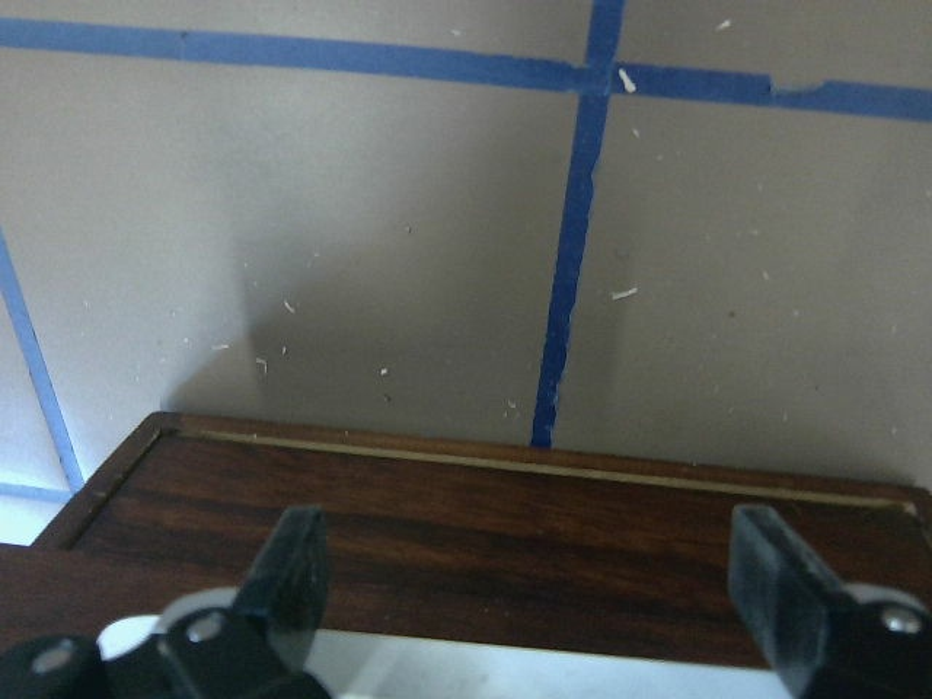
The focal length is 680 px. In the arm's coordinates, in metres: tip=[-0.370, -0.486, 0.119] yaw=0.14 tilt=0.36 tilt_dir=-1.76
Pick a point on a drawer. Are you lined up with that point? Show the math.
Drawer: at (481, 481)
Going straight down, the gripper lands at: (550, 283)
Gap right in the image ≈ -0.026 m
Gap up in the image ≈ -0.081 m
Image right, in the arm's axes = (cos(yaw), sin(yaw)) = (cos(0.14), sin(0.14)) = (0.990, 0.140)
Image up, in the arm's axes = (-sin(yaw), cos(yaw)) = (-0.140, 0.990)
Move = gap right × image right + gap up × image up = -0.026 × (0.990, 0.140) + (-0.081) × (-0.140, 0.990) = (-0.014, -0.084) m
Goal = tip + move = (-0.370, -0.486) + (-0.014, -0.084) = (-0.384, -0.570) m
Length of the move = √((-0.014)² + (-0.084)²) = 0.085 m
Lined up (within 0.02 m)? 0.085 ≥ 0.02, so no
